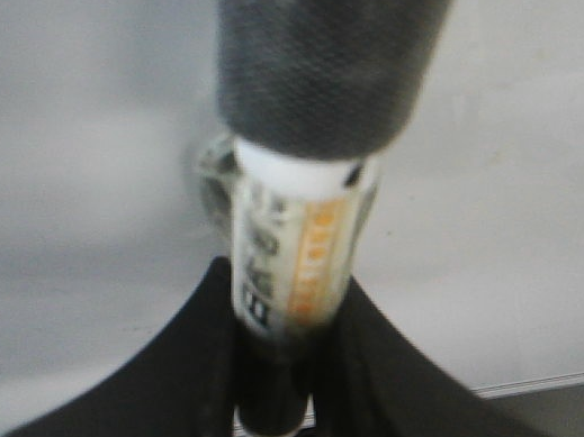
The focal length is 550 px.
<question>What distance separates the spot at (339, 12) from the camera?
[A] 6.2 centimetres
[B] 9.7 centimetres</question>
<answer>A</answer>
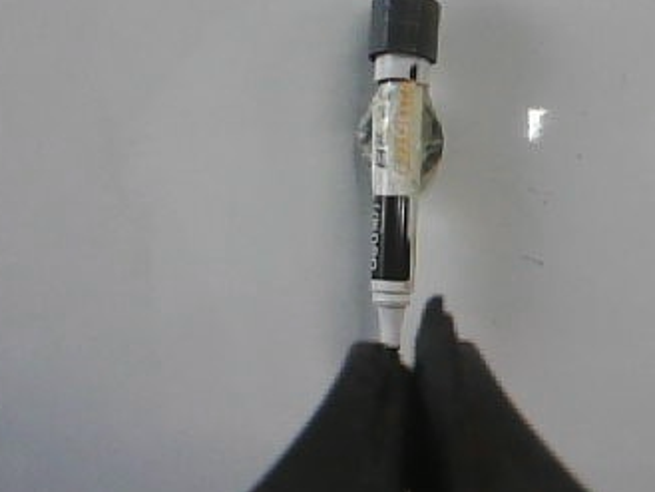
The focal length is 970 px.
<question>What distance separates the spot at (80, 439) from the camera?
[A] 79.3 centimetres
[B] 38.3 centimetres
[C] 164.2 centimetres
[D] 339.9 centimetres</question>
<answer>B</answer>
